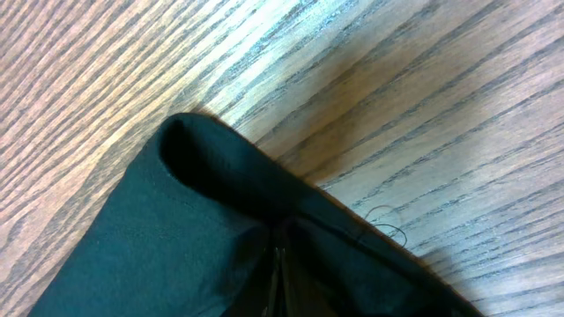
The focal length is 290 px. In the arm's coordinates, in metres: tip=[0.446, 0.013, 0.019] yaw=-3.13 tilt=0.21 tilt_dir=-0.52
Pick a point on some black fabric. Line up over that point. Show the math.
Black fabric: at (171, 258)
Where the gripper would land: (288, 228)
Error right in the picture ≈ -0.054 m
Error up in the picture ≈ -0.022 m
Picture right, in the arm's axes = (cos(yaw), sin(yaw)) = (cos(-3.13), sin(-3.13)) = (-1.000, -0.012)
Picture up, in the arm's axes = (-sin(yaw), cos(yaw)) = (0.012, -1.000)
Move = error right × picture right + error up × picture up = -0.054 × (-1.000, -0.012) + (-0.022) × (0.012, -1.000) = (0.054, 0.023) m
Target = tip + move = (0.446, 0.013) + (0.054, 0.023) = (0.500, 0.036) m
Distance to move = √(0.054² + 0.023²) = 0.059 m
Lined up already (within 0.02 m)? 0.059 ≥ 0.02, so no
